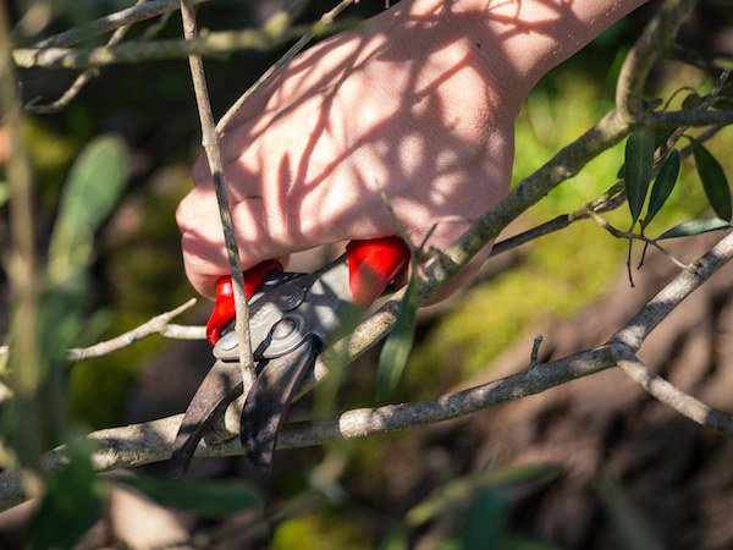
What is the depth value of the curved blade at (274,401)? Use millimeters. Looks like 457 mm.
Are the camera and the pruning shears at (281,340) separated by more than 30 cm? Yes
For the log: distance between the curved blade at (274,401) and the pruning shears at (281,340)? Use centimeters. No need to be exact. roughly 4 cm
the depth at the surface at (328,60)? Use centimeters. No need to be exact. I'd estimate 49 cm.
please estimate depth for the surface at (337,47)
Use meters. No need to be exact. Close to 0.49 m.
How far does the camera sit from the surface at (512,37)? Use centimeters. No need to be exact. 46 cm, roughly.
